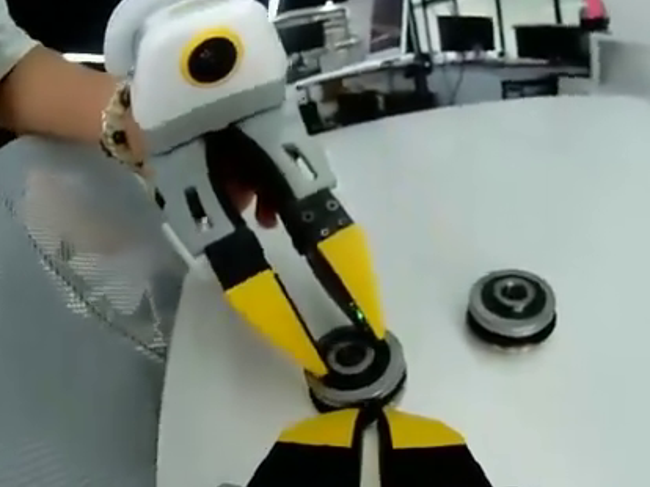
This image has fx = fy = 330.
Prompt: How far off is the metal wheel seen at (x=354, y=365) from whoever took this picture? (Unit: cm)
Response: 12.3cm

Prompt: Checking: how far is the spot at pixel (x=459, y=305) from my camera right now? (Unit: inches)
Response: 6.4in

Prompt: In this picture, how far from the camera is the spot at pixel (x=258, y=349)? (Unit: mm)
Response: 172mm

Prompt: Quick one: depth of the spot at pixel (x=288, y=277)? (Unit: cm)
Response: 22.2cm

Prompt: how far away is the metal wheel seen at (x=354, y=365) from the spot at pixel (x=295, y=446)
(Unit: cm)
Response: 5.2cm

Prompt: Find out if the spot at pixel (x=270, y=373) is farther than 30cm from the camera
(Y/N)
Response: N

